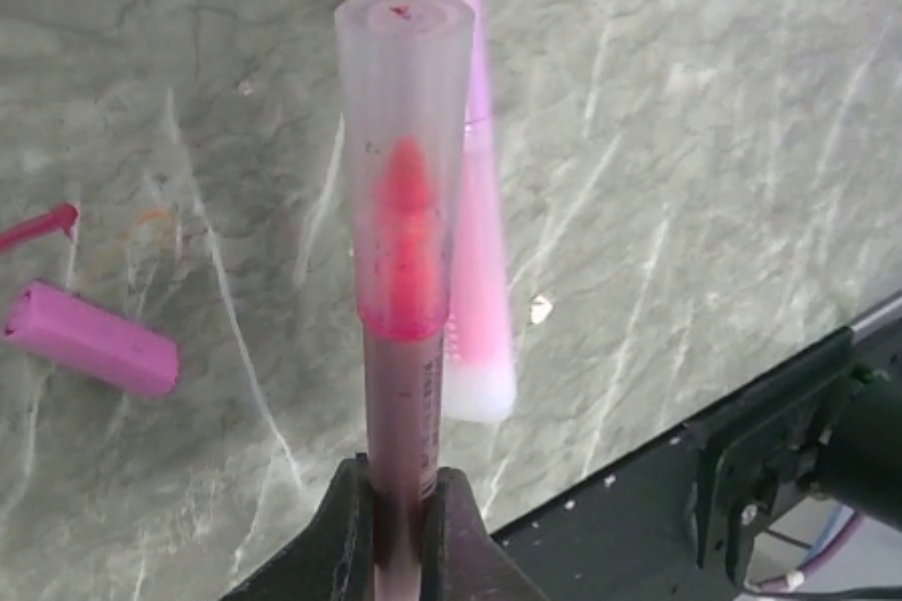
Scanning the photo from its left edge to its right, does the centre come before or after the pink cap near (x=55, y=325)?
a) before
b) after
b
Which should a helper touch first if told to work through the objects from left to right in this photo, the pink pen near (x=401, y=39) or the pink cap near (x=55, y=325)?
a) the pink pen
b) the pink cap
b
